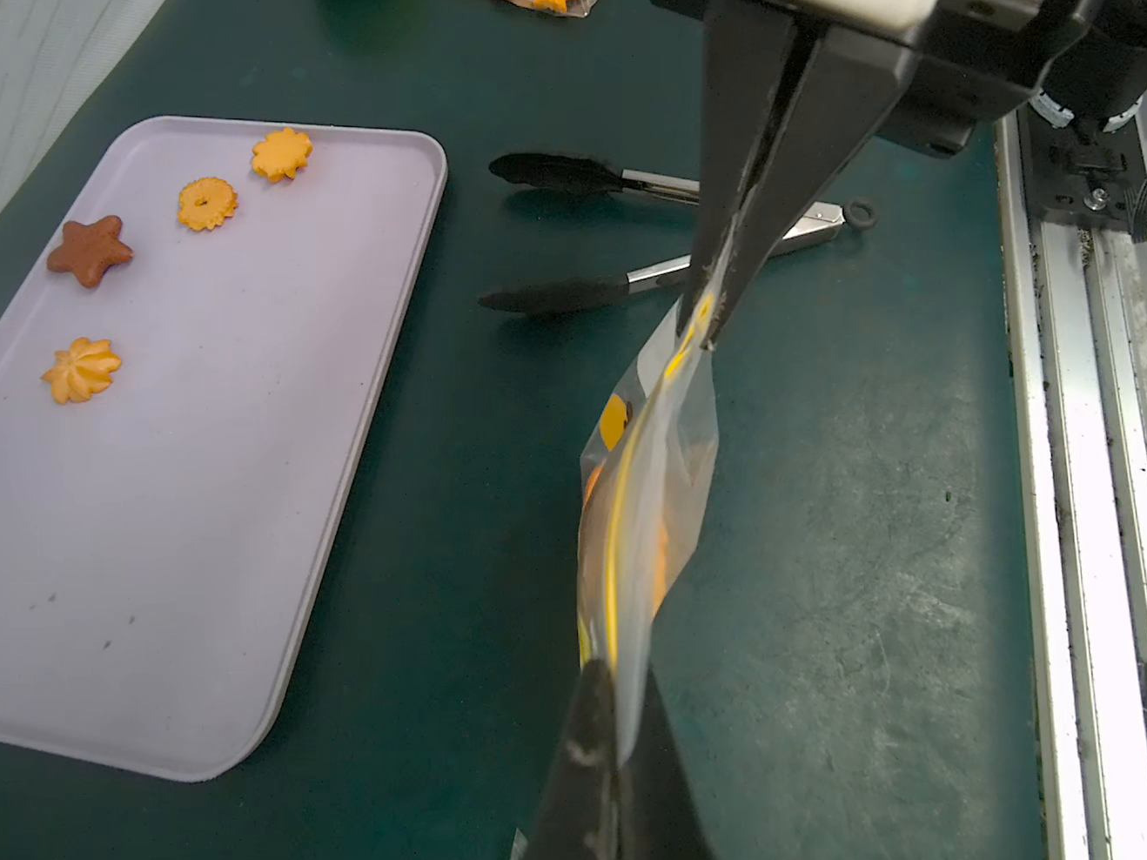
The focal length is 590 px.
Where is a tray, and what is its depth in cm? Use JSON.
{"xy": [74, 594], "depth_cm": 31.8}
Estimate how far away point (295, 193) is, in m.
0.425
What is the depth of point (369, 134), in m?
0.435
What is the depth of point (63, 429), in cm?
35.9
